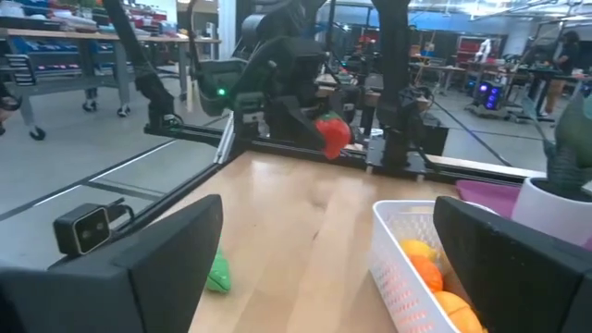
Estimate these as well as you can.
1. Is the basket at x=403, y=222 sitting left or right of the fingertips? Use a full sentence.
With respect to the fingers, the basket is located on the right.
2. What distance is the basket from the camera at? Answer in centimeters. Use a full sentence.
Along the camera's viewing axis, the basket is 36.3 centimetres out.
